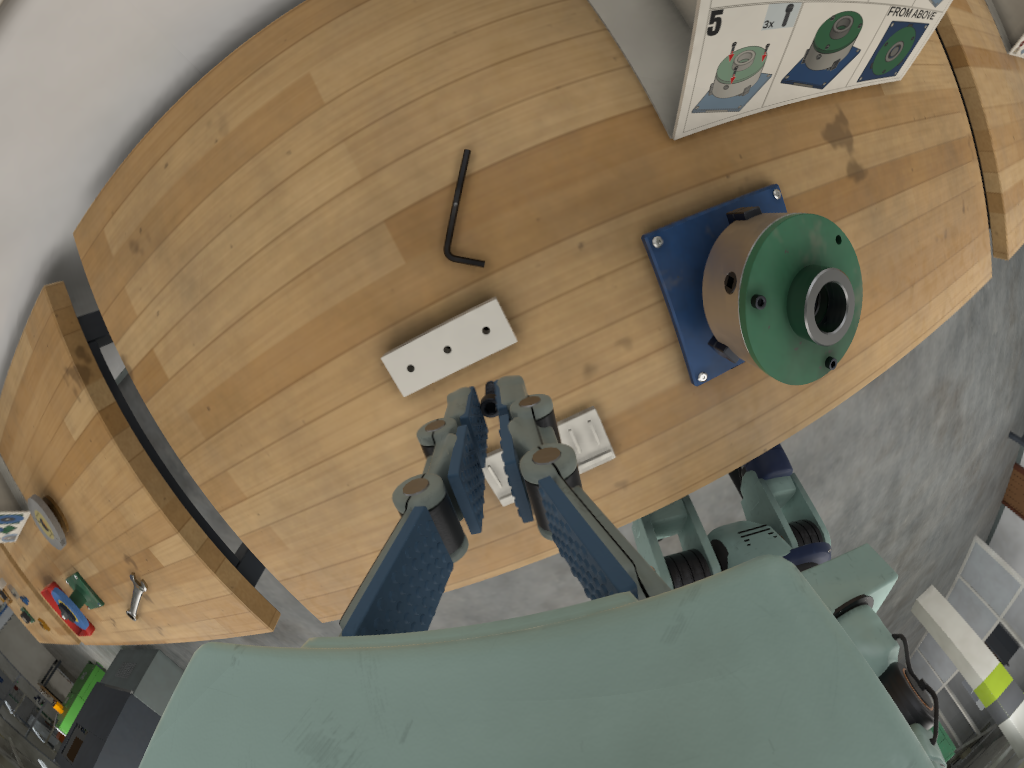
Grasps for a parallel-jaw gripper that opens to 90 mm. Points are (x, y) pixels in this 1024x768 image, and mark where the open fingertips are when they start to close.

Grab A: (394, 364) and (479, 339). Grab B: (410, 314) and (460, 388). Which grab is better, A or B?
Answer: B

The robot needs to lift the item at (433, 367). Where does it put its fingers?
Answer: [[431, 314], [465, 376]]

